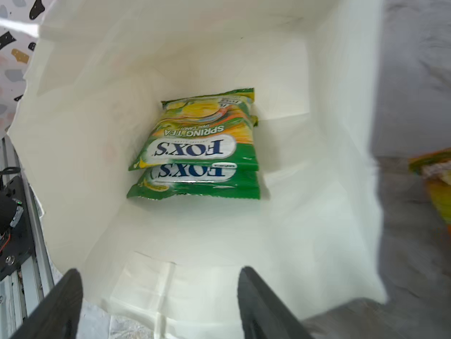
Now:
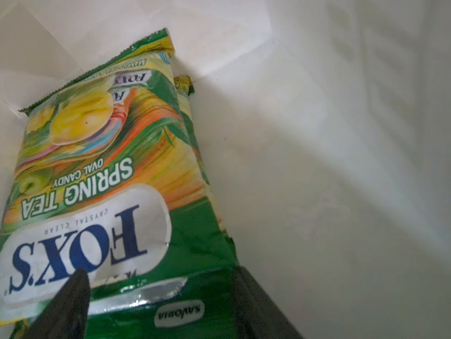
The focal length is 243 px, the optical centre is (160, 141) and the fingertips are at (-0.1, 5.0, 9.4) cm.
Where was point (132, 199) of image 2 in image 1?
[220, 138]
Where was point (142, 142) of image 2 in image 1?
[230, 122]
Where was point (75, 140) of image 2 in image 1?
[195, 116]
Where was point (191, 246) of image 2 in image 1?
[242, 155]
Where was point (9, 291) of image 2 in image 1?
[154, 155]
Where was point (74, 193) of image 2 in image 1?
[191, 133]
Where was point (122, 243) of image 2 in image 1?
[212, 149]
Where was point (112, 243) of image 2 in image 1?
[207, 149]
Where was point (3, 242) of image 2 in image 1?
[152, 140]
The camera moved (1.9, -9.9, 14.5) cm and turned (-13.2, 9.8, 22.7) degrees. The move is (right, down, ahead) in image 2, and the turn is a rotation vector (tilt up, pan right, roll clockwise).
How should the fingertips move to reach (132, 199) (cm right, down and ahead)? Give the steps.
Same point in image 1: (220, 138)
Lens distortion: small
Without the rotation = (220, 138) rotated by (13.2, -9.8, -22.7) degrees = (163, 68)
Shift in y = 68 − 199 = -131 px
Pixels from centre = 68 − 141 = -73 px
Depth = (focal length × move down − pixels from centre × move ahead) ÷ shift = (243 × (-9.9) − (-73) × 14.5) ÷ (-131) = (-2405.7 − (-1058.5)) ÷ (-131) = -1347.2 ÷ (-131) = 10.3 cm
Right of the camera ≈ -1.2 cm
Down from the camera ≈ 2.3 cm
Offset = (right, down, depth) − fingertips = (-1.2, 2.3, 10.3) − (-0.1, 5.0, 9.4) = (-1.1, -2.7, 0.9) cm
Between the fingers? no
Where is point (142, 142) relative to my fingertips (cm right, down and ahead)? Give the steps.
Same point in image 1: (230, 122)
Lens distortion: small
Without the rotation = (230, 122) rotated by (13.2, -9.8, -22.7) degrees = (166, 48)
Shift in y = 48 − 142 = -94 px
Pixels from centre = 48 − 141 = -93 px
Depth = (focal length × move down − pixels from centre × move ahead) ÷ shift = (243 × (-9.9) − (-93) × 14.5) ÷ (-94) = (-2405.7 − (-1348.5)) ÷ (-94) = -1057.2 ÷ (-94) = 11.2 cm
Right of the camera = (x − centre x) × depth ÷ focal length = (142 − 160) × 11.2 ÷ 243 = -0.8 cm
Down from the camera = (y − centre y) × depth ÷ focal length = (142 − 141) × 11.2 ÷ 243 = 0.0 cm
Offset = (right, down, depth) − fingertips = (-0.8, 0.0, 11.2) − (-0.1, 5.0, 9.4) = (-0.7, -5.0, 1.8) cm
Between the fingers? no
